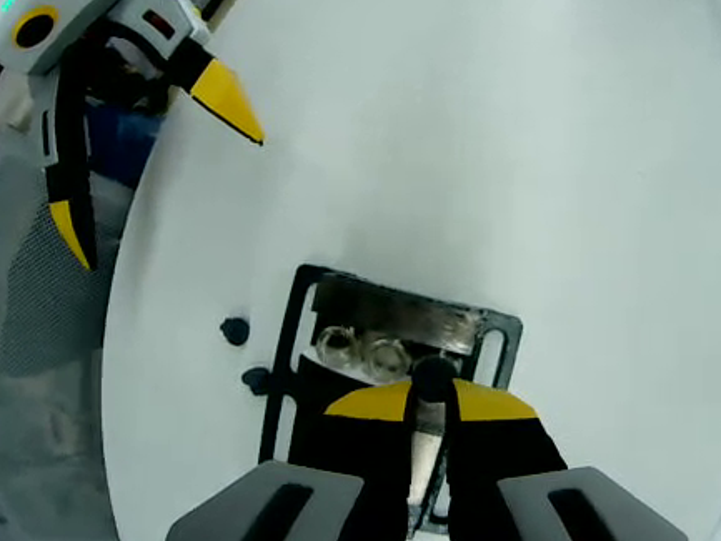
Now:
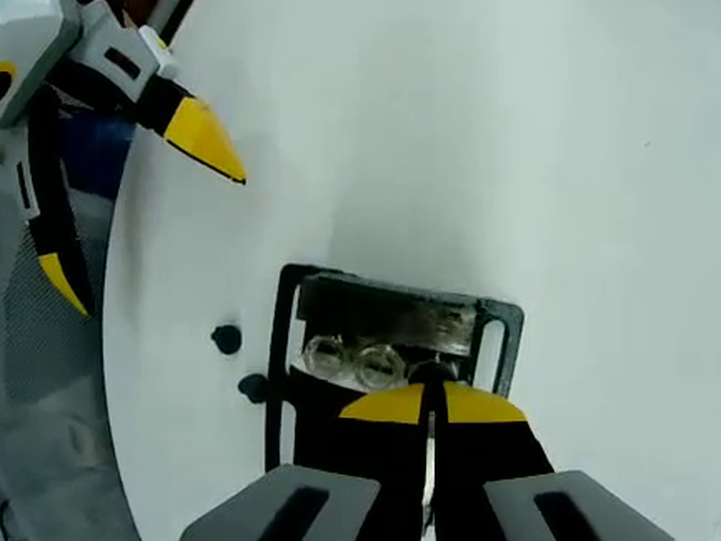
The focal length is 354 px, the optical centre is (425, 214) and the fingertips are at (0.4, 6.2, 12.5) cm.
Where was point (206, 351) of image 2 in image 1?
[213, 341]
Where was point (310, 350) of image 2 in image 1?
[322, 340]
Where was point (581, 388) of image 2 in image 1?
[574, 400]
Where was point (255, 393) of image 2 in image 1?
[258, 386]
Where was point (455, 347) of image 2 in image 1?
[459, 346]
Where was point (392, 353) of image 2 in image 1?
[400, 348]
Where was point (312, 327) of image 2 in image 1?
[324, 320]
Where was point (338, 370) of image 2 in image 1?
[347, 361]
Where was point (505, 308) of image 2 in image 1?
[504, 319]
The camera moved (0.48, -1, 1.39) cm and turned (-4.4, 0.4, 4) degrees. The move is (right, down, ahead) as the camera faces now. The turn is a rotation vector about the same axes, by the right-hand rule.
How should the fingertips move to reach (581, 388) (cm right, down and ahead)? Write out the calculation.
Match in image 1: (574, 400)
Lens distortion: large, but it has little effect on this depth
Without the rotation = (574, 400) rotated by (4.4, -0.4, -4) degrees = (577, 356)
Parallax in y = 356 - 388 = -32 px
Pixels from centre = 356 - 214 = 142 px
Depth = (focal length * move down - pixels from centre * move ahead) / parallax = (354 * (-1) - 142 * 1.39) / (-32) = (-354 - 197.38) / (-32) = -551.38 / (-32) = 17.2 cm
Right of the camera: about 9.0 cm
Down from the camera: about 10.0 cm
Offset = (right, down, depth) - fingertips = (9.0, 10.0, 17.2) - (0.4, 6.2, 12.5) = (8.6, 3.8, 4.7) cm
Would closing now pinch that exact spot? no
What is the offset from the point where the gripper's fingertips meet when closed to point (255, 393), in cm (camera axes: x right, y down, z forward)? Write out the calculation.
Match in image 1: (258, 386)
Lens distortion: too large to triangulate
Depth: about 17.4 cm
Right of the camera: about -10.1 cm
Down from the camera: about 10.7 cm
Offset = (right, down, depth) - fingertips = (-10.1, 10.7, 17.4) - (0.4, 6.2, 12.5) = (-10.5, 4.5, 4.9) cm
Would closing now pinch that exact spot? no
